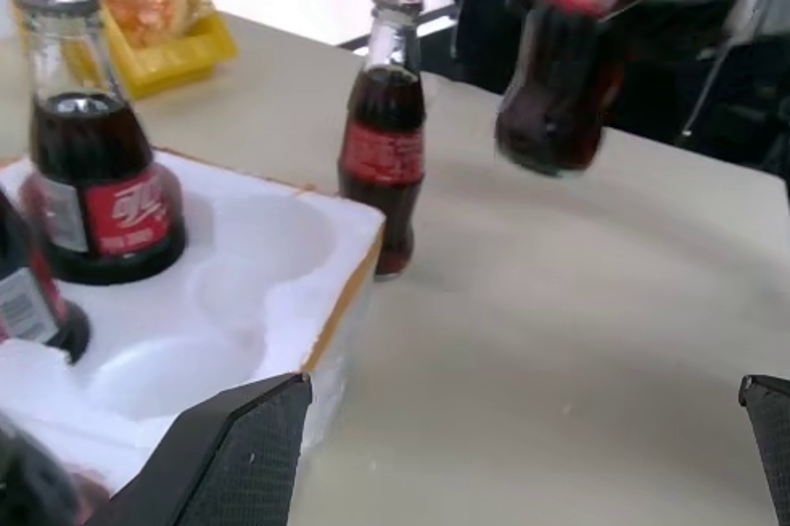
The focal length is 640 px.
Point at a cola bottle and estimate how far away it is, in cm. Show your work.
Position in the image: (563, 87)
Opposite edges: (523, 34), (622, 73)
Size in the image = √((622 − 523)² + (73 − 34)²) = 106 px
Real size ≈ 4.8 cm
Depth = focal length × real size / size in the image = 640 × 4.8 / 106 = 29.0 cm
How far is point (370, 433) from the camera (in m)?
0.337
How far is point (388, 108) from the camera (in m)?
0.370
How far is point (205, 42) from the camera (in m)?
0.603
